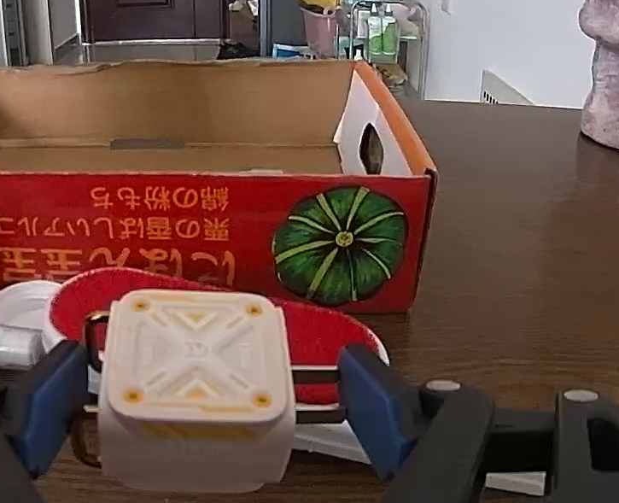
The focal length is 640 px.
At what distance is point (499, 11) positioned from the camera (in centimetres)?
140.9

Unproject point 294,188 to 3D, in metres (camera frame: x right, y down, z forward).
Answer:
(-0.006, -0.026, 0.262)

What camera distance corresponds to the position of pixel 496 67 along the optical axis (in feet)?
4.76

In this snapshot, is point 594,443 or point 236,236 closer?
point 594,443

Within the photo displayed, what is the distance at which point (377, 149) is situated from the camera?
14.69 inches

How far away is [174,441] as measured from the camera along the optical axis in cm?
11.7

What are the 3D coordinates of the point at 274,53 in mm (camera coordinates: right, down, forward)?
(-157, -960, 2992)

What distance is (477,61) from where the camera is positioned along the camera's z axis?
5.190 feet

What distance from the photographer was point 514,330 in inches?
11.65

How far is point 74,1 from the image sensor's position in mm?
4246

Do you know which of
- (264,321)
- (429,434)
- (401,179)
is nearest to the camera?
(429,434)

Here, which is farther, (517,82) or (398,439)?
(517,82)

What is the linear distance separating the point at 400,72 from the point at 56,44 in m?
2.91

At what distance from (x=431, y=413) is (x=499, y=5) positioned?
4.916ft

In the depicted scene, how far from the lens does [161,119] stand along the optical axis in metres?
0.47

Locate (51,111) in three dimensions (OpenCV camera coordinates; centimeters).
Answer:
(-20.1, -10.9, 46.2)

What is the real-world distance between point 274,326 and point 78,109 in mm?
389

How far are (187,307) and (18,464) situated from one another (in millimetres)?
72

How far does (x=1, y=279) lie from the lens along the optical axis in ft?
0.91

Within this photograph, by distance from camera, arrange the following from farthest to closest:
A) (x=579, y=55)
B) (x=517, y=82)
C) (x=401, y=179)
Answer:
(x=517, y=82), (x=579, y=55), (x=401, y=179)

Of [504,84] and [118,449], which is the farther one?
[504,84]

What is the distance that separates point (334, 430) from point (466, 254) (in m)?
0.18
